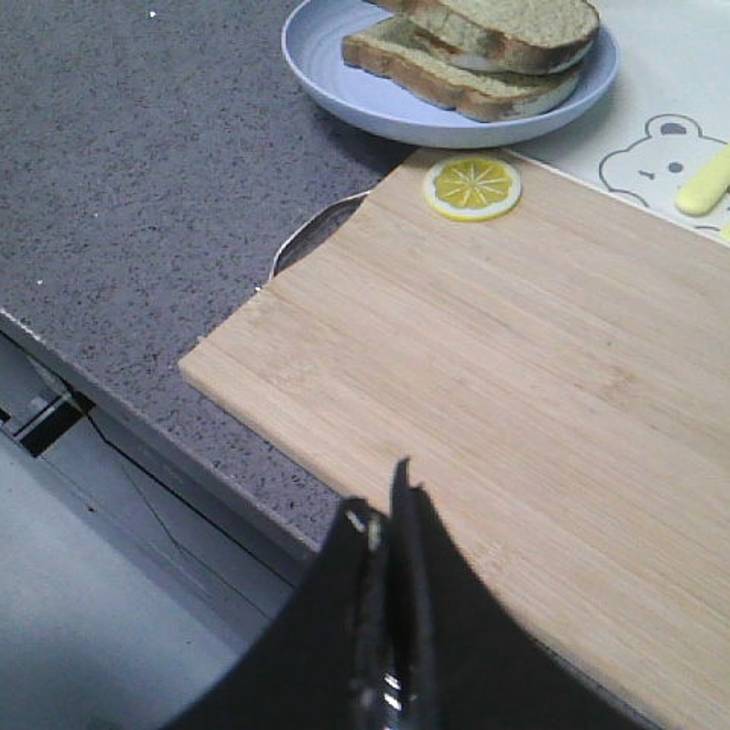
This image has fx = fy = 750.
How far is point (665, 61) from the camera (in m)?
0.542
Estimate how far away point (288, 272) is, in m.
0.417
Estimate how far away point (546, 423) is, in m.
0.354
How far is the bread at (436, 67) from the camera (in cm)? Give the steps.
Actual size: about 15.3 cm
Edge pixels: (342, 40), (559, 103)
Apparent size = sqrt((559 - 342)^2 + (103 - 40)^2) = 226 px
Distance from the camera = focal length * actual size / apparent size = 750 * 15.3 / 226 = 50.8 cm
